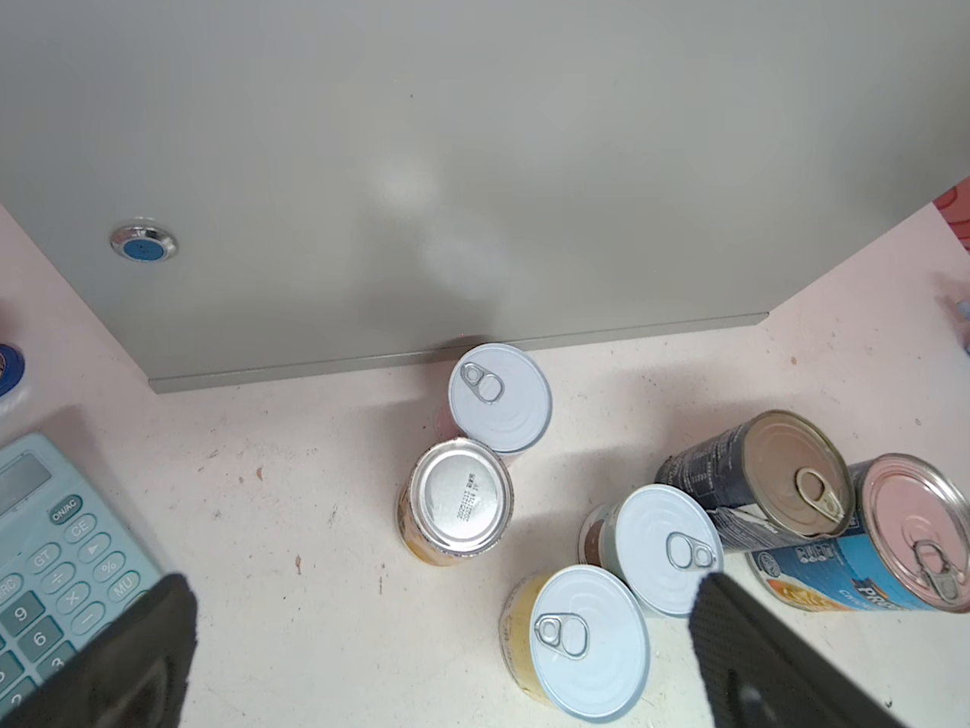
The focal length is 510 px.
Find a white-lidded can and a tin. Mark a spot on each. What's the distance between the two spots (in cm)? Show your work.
White-lidded can: at (651, 537), depth ≈ 33.4 cm
Tin: at (769, 480), depth ≈ 31.5 cm
Difference across the image ≈ 7.7 cm
Depth difference = 33.4 - 31.5 = 1.9 cm
Distance = sqrt(difference across the image^2 + depth difference^2) = sqrt(7.7^2 + 1.9^2) = 7.9 cm
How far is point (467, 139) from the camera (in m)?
0.22
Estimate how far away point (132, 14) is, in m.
0.15
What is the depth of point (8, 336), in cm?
37.2
